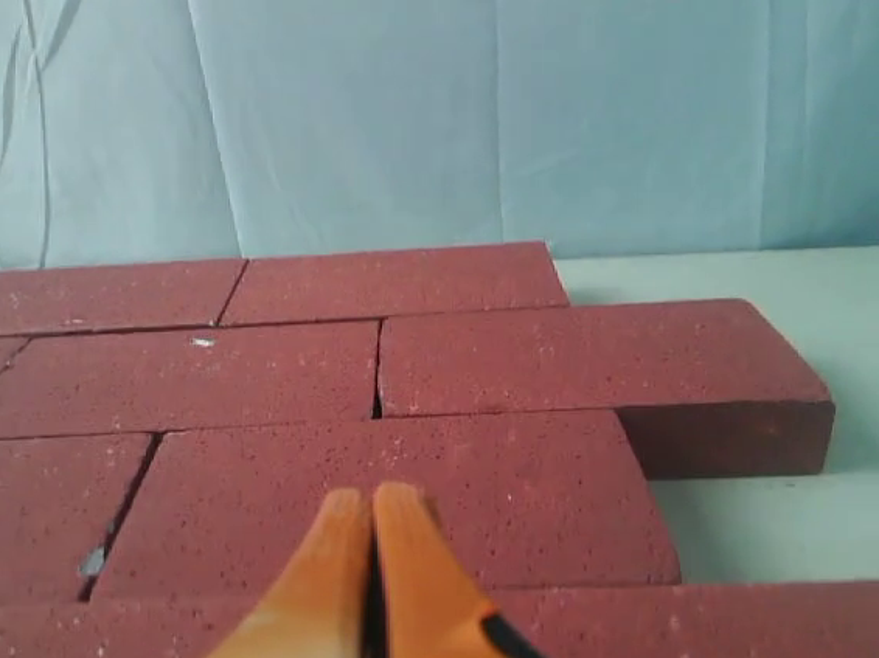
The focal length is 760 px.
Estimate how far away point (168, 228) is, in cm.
73.9
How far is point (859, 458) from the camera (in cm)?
42.9
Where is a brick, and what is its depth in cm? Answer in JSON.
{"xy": [715, 396], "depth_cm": 40.4}
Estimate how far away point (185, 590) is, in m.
0.313
